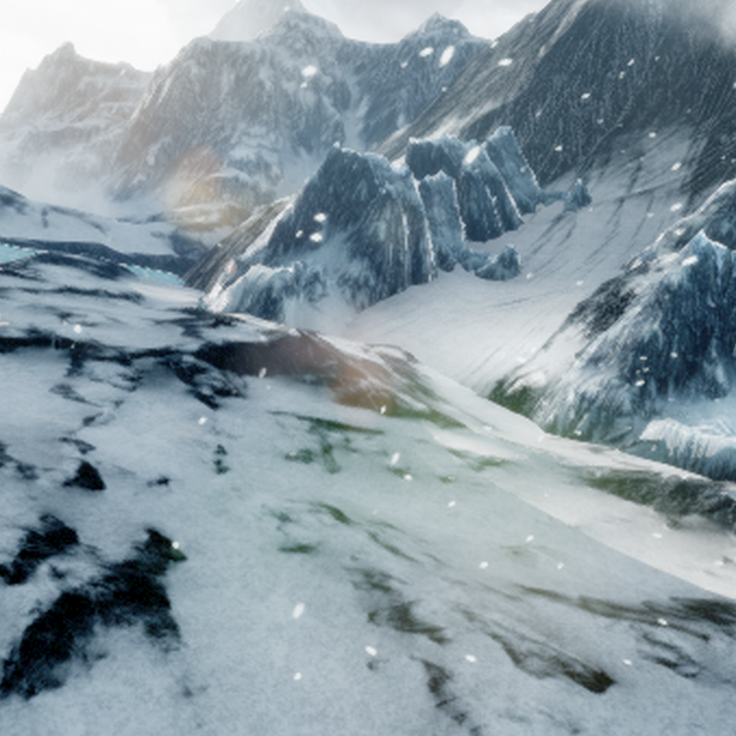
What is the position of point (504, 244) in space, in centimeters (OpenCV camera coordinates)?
(613, -588, 3293)

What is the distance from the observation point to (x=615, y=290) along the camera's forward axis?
2346 cm

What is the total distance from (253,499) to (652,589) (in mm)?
4948

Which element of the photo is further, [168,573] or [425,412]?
[425,412]

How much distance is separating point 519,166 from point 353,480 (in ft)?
101

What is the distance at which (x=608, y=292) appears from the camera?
23.6 metres

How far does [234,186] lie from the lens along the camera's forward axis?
5738 cm

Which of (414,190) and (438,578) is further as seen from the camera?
(414,190)

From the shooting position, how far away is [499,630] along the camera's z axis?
721cm

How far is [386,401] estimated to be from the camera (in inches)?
572

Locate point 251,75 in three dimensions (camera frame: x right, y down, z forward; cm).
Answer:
(-1253, -3168, 7056)

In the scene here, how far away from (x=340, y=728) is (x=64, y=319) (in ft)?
36.7

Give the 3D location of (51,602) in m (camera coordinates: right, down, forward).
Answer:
(-2.49, 1.80, 5.46)

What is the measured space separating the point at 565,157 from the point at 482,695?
121 ft

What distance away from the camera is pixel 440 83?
2906 inches

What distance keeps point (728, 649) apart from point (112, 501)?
250 inches

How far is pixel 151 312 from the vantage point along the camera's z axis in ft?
60.4

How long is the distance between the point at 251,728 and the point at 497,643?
8.65ft

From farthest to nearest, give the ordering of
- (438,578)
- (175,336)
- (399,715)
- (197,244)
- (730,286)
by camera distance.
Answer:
(197,244) > (730,286) > (175,336) > (438,578) > (399,715)

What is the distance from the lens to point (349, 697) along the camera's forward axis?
589 centimetres

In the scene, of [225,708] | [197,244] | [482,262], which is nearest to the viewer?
[225,708]

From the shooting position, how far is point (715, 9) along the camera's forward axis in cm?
4244

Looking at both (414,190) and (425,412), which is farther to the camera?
(414,190)
